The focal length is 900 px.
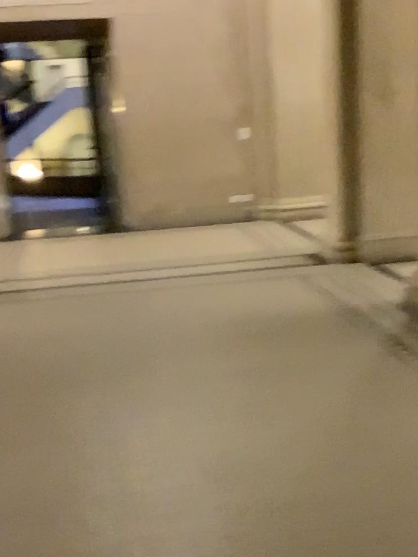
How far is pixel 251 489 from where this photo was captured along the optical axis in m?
3.62

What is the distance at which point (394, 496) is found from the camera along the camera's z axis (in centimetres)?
343

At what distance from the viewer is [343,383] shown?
16.0 ft

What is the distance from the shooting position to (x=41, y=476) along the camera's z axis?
3.88 metres

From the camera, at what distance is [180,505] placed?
3.50 m

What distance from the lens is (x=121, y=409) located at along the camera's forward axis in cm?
470
